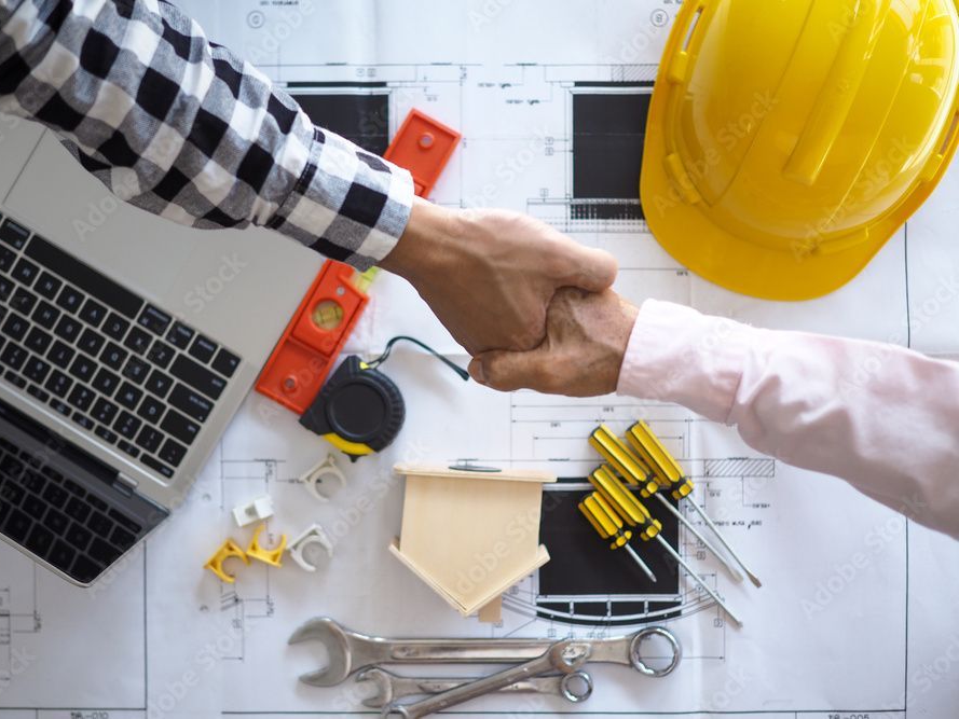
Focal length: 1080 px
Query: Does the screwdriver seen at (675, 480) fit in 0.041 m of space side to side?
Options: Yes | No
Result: Yes
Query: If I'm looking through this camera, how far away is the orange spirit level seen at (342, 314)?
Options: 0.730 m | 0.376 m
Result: 0.730 m
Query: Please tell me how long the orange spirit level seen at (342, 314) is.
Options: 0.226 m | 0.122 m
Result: 0.226 m
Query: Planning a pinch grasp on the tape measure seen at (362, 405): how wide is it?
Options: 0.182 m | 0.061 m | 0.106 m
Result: 0.061 m
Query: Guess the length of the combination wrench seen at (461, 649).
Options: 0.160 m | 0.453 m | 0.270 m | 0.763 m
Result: 0.270 m
